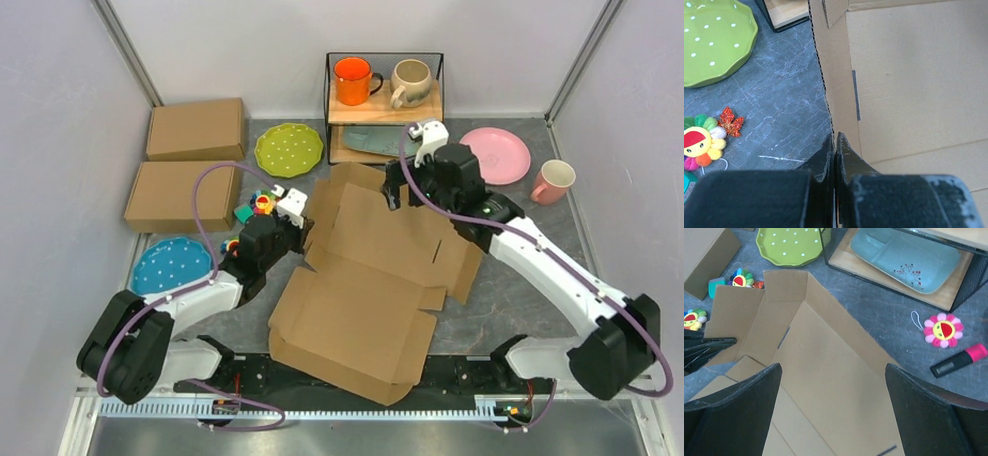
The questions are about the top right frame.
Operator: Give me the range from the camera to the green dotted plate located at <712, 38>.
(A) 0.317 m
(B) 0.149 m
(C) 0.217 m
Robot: A
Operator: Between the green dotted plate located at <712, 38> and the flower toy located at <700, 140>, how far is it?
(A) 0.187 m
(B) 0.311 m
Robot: A
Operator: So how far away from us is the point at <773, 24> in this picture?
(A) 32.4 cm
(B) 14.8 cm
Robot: A
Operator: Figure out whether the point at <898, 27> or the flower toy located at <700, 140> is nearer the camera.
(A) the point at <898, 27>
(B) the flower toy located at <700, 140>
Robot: A
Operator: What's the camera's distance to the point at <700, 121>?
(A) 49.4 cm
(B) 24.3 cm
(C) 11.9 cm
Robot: B
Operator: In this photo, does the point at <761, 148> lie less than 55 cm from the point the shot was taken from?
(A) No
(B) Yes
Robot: B
